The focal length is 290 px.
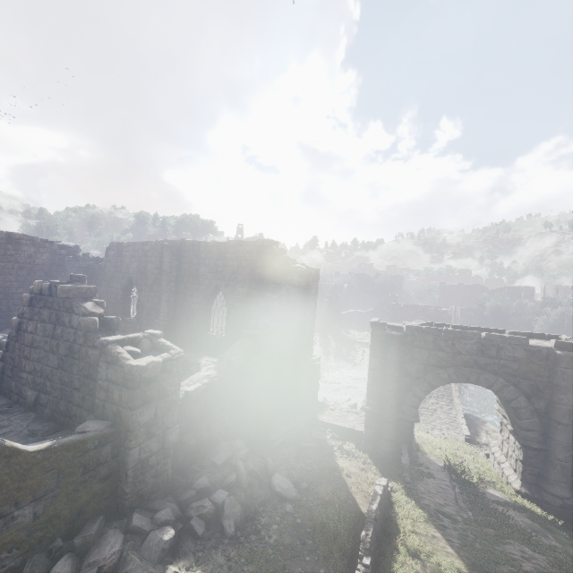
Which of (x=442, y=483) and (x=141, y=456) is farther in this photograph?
(x=442, y=483)

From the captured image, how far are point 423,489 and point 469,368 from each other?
15.1ft

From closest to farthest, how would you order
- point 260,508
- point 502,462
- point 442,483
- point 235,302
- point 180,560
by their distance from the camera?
1. point 180,560
2. point 260,508
3. point 442,483
4. point 502,462
5. point 235,302

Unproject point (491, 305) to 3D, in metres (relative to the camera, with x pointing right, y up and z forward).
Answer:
(29.59, -2.78, 41.44)

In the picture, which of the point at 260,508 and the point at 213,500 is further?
the point at 260,508

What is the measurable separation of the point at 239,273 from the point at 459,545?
46.8 ft

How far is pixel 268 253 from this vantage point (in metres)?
16.3

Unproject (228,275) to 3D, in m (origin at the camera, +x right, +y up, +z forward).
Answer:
(-3.53, 0.68, 17.52)

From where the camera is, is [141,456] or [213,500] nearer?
[141,456]

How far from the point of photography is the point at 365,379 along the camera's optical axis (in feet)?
107

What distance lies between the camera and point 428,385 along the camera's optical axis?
11.5 metres

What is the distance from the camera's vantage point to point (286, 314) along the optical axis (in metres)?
13.5

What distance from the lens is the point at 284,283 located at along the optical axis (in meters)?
14.4

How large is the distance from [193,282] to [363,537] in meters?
15.9

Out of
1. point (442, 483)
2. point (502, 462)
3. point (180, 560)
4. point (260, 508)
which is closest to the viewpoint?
point (180, 560)

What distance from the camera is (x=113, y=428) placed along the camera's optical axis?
6332 millimetres

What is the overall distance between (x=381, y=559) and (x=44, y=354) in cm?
1042

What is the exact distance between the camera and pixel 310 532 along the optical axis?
6875 mm

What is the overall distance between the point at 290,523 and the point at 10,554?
18.5ft

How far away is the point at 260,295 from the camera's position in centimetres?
1648

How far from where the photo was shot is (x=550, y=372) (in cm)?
1021

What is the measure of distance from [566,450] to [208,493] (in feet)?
39.0

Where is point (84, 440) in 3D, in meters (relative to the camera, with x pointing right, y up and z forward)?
(-4.01, -3.07, 5.69)
